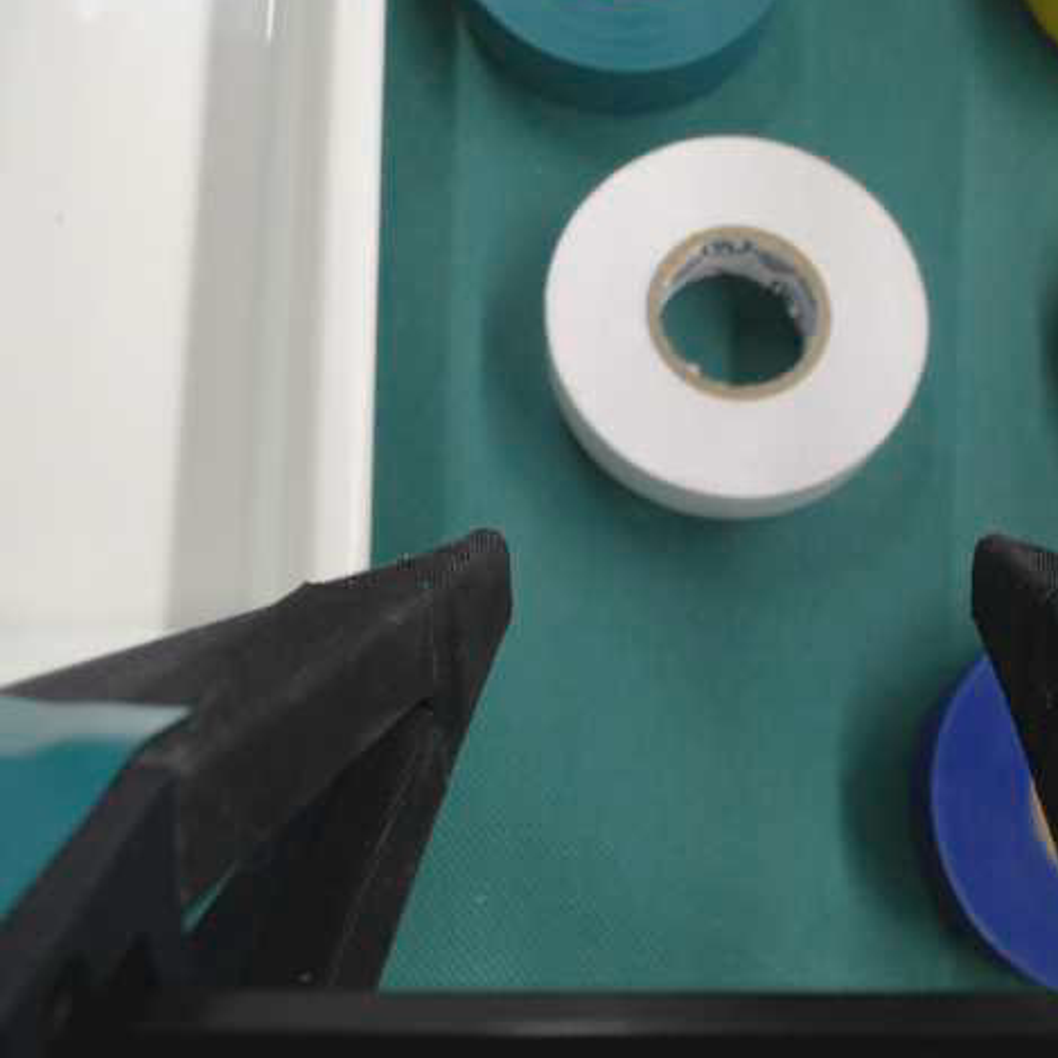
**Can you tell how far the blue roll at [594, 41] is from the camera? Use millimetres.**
294 millimetres

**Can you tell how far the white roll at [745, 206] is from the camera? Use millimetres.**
287 millimetres

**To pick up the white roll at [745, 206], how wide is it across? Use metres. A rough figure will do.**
0.07 metres

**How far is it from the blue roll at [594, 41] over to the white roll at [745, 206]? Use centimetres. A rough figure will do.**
5 centimetres

